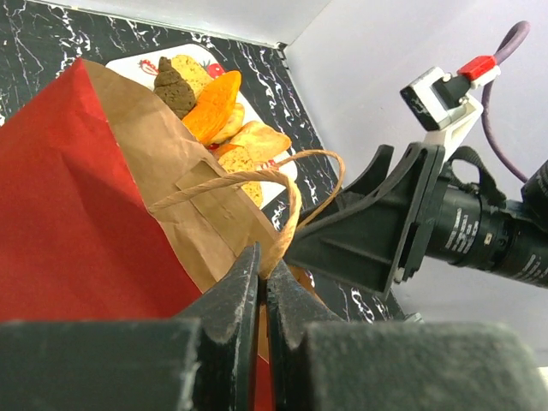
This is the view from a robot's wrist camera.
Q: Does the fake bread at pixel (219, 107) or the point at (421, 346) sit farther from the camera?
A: fake bread at pixel (219, 107)
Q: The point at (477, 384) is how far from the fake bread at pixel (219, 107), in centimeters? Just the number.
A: 62.3
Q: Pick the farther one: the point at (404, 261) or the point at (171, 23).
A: point at (171, 23)
